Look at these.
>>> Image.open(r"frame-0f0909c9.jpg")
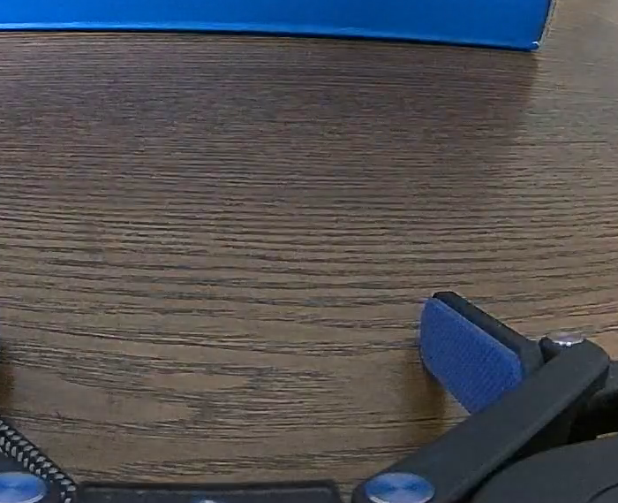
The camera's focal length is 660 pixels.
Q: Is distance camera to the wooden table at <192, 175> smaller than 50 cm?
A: yes
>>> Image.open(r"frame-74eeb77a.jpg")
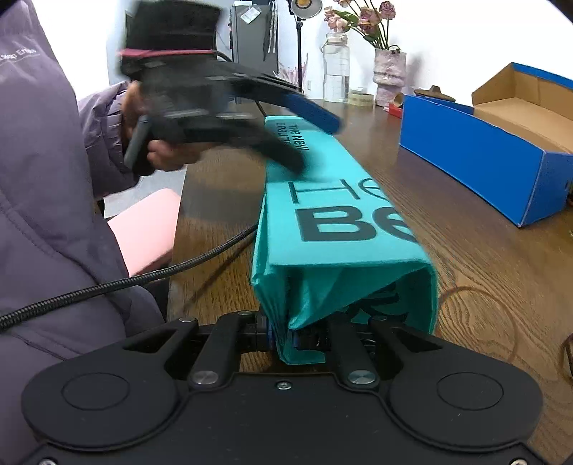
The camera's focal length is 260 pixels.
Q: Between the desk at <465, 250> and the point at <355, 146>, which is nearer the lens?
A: Should be the desk at <465, 250>.
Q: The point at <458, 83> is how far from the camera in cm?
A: About 64.3 cm from the camera.
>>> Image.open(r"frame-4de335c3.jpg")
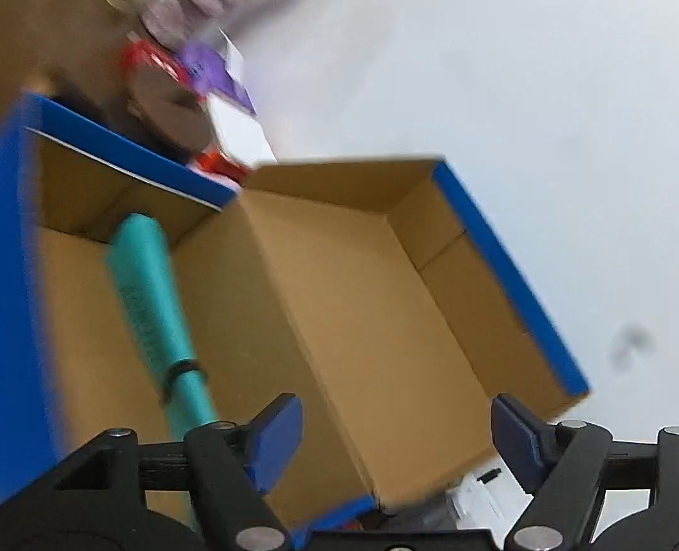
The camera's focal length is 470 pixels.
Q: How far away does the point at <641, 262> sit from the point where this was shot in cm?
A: I'd estimate 44.4 cm.
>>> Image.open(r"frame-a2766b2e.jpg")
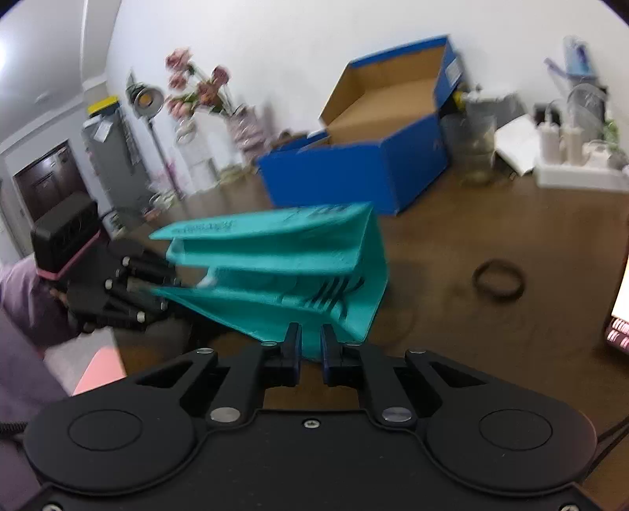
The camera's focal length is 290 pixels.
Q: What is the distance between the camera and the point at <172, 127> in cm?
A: The camera is 177.9 cm from the point at <172, 127>.
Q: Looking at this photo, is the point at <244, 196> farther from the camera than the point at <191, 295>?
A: yes
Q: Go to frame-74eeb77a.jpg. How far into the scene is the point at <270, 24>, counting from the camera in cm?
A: The depth is 246.7 cm.
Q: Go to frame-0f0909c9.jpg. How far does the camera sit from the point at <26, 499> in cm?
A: It's roughly 5.9 cm from the lens.
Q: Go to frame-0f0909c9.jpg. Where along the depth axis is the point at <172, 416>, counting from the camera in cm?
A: I'd estimate 14.6 cm.
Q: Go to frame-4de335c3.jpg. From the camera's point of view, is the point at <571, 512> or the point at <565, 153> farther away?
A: The point at <565, 153>, it's more distant.
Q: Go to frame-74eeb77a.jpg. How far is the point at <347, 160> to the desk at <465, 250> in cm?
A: They're about 15.5 cm apart.
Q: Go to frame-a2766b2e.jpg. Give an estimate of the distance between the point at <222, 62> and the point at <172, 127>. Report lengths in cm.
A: They're about 93.5 cm apart.
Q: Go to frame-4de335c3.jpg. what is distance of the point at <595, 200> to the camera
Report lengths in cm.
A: I'd say 48.2 cm.
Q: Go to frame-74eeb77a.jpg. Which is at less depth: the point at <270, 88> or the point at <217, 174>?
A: Looks like the point at <270, 88>.
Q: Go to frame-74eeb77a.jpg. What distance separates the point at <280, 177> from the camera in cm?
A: Around 14.8 cm.
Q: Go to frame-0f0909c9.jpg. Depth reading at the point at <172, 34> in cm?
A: The depth is 25.9 cm.
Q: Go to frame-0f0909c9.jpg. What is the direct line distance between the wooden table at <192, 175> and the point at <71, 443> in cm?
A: Estimated: 9.5 cm.
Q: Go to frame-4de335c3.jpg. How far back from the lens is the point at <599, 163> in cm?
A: Its depth is about 48.4 cm.
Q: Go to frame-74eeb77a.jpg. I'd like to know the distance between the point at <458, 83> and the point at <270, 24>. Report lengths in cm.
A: Somewhere around 282.8 cm.
